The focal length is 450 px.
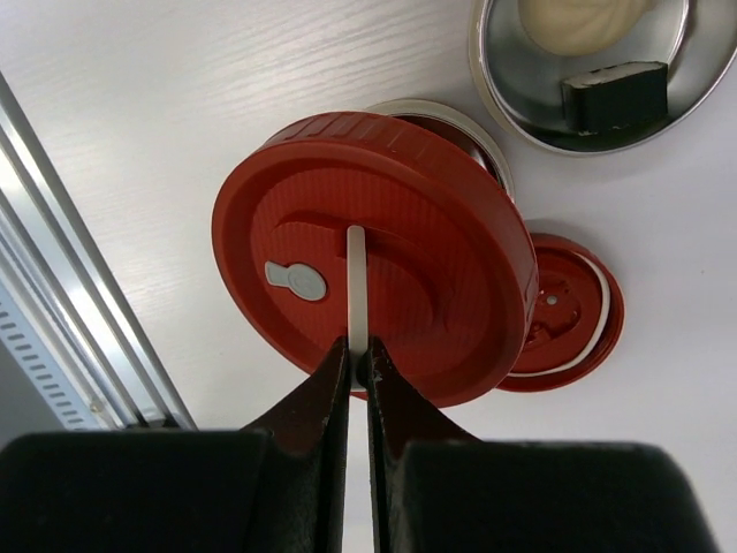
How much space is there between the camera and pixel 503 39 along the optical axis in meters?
0.24

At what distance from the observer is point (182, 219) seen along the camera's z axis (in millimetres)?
320

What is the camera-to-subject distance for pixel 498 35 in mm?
239

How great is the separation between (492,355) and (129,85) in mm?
276

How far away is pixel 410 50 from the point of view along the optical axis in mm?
254

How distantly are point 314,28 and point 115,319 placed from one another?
0.28 metres

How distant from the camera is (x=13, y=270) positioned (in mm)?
357

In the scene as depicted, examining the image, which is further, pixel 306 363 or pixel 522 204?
pixel 522 204

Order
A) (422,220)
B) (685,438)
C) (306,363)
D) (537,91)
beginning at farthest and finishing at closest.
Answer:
(685,438) > (537,91) > (306,363) > (422,220)

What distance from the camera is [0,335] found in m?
0.39

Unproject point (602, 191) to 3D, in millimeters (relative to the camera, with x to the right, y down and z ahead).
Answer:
(144, -54, 275)

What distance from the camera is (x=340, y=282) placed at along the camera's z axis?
0.15m

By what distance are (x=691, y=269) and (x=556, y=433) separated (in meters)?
0.16

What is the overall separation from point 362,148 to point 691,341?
30.7 cm

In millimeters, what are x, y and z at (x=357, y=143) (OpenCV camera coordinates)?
(-3, -38, 124)

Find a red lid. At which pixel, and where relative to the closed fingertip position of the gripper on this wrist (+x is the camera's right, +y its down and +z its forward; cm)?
(438, 230), offset (2.4, -3.5, -1.6)

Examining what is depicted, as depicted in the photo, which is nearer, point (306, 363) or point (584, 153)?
point (306, 363)

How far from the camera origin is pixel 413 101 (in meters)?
0.25
